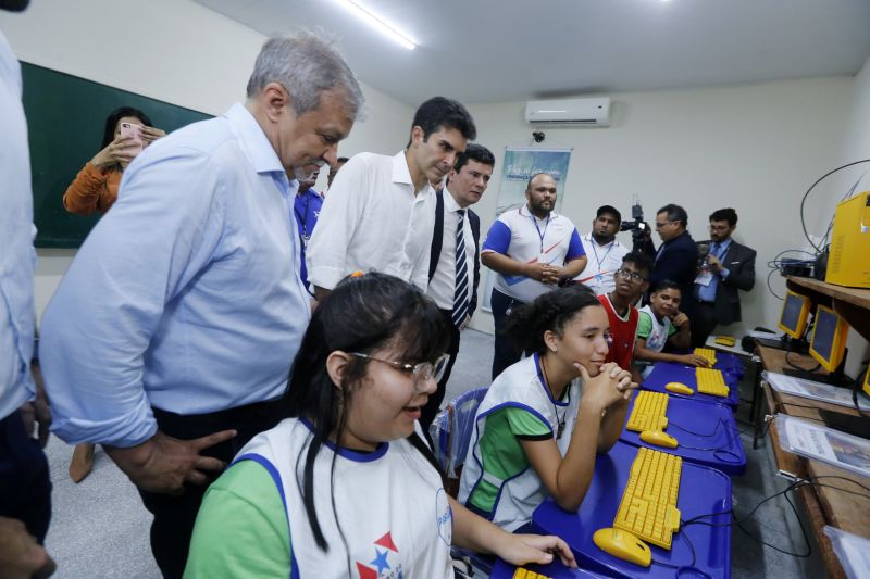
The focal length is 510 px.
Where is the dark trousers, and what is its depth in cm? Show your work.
Pixel: (444, 379)
Edges: (426, 435), (452, 311)
Size in the image = √((452 − 426)² + (435 − 311)²) = 127 px
Actual size ≈ 49.1 cm
Distance from the camera = focal length × actual size ÷ size in the image = 510 × 49.1 ÷ 127 = 197.2 cm
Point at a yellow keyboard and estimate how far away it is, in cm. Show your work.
Pixel: (651, 498)
Edges: (646, 541), (657, 451)
Size in the image = √((657 − 646)² + (541 − 451)²) = 91 px
Actual size ≈ 19.4 cm
Distance from the camera = focal length × actual size ÷ size in the image = 510 × 19.4 ÷ 91 = 108.7 cm
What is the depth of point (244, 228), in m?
0.885
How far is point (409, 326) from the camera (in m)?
0.863
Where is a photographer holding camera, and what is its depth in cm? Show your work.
Pixel: (671, 251)
Edges: (660, 209), (690, 317)
Size in the image = √((690 − 660)² + (317 − 209)²) = 112 px
Actual size ≈ 71.8 cm
Distance from the camera = focal length × actual size ÷ size in the image = 510 × 71.8 ÷ 112 = 326.9 cm
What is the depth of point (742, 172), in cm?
367.3
